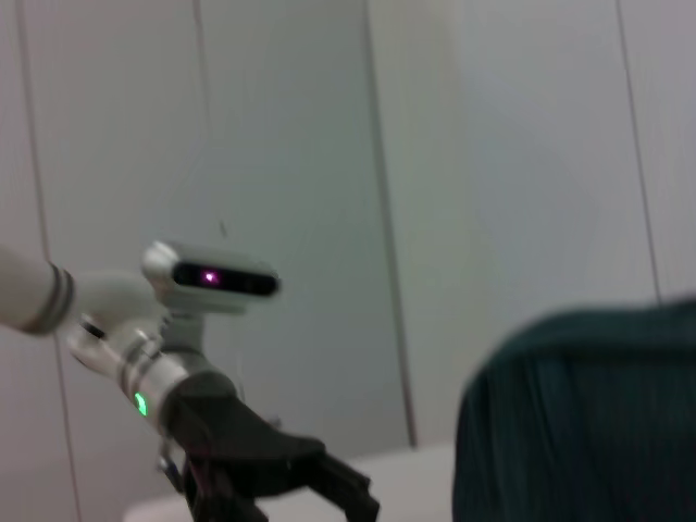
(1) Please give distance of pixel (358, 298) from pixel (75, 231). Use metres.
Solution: 0.598 m
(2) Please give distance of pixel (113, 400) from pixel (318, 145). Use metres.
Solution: 0.686 m
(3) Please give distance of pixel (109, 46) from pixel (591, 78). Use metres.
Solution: 0.994 m
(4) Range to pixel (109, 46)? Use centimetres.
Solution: 133.7 cm
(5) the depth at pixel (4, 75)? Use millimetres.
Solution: 1320 mm
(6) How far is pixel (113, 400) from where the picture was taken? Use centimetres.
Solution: 138.9 cm
